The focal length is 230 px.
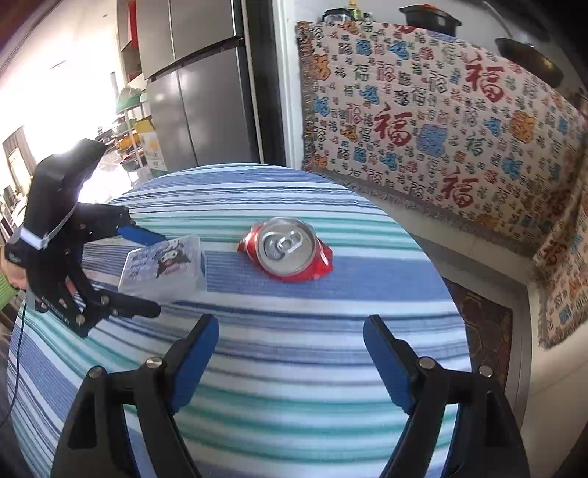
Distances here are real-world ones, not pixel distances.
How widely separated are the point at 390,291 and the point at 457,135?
521 mm

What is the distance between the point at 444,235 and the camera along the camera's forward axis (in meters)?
0.63

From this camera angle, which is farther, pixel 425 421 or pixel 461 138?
pixel 461 138

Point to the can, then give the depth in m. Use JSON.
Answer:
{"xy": [289, 248], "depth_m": 0.199}

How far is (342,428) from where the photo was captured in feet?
0.40

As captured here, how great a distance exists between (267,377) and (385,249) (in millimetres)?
177

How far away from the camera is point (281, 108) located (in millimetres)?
598

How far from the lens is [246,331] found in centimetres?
17.9

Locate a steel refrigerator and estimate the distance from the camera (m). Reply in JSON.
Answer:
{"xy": [199, 92], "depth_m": 0.735}

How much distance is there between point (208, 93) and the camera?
71.4 centimetres

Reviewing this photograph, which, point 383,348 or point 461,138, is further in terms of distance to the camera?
point 461,138

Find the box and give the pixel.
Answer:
(162, 265)

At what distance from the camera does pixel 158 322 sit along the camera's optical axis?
0.609 feet

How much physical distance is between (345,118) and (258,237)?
1.818ft

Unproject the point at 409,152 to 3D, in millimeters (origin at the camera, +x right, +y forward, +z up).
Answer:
(333, 528, 280)

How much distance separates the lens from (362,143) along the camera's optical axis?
1.951 ft

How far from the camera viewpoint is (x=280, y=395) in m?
0.14

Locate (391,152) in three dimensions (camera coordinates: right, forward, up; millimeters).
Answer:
(290, 562, 288)

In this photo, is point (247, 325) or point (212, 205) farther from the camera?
point (212, 205)

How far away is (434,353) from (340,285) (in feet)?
0.36
